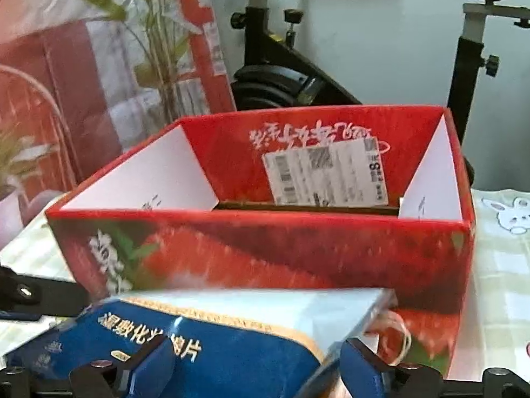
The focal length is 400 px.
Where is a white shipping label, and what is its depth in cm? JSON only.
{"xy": [343, 174], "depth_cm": 41.7}
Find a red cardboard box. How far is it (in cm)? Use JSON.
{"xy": [147, 223], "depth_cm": 25.1}
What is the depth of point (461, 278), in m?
0.19
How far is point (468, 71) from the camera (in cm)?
78.2
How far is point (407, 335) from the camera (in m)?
0.23
